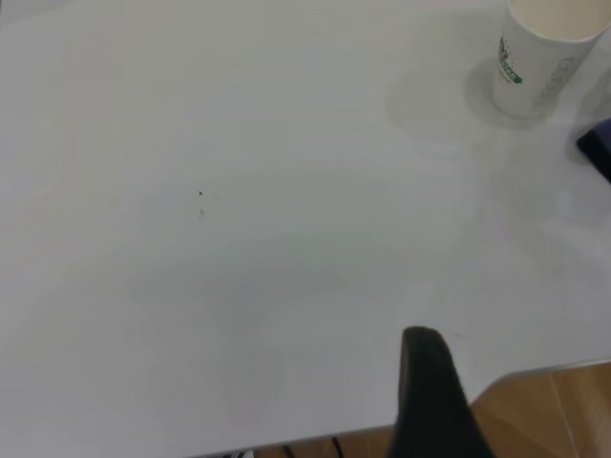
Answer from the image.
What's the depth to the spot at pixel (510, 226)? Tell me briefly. In this image, the depth of the spot at pixel (510, 226) is roughly 20.5 inches.
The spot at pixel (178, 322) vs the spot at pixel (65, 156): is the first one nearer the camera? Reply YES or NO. YES
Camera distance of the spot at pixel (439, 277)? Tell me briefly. The camera is separated from the spot at pixel (439, 277) by 19.9 inches.
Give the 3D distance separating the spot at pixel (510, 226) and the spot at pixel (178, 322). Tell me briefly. Straight-line distance, the spot at pixel (510, 226) to the spot at pixel (178, 322): 11.9 inches.
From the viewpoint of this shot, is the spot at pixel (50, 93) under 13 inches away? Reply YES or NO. NO
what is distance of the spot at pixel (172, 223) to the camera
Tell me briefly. The camera sees the spot at pixel (172, 223) at a depth of 21.3 inches.
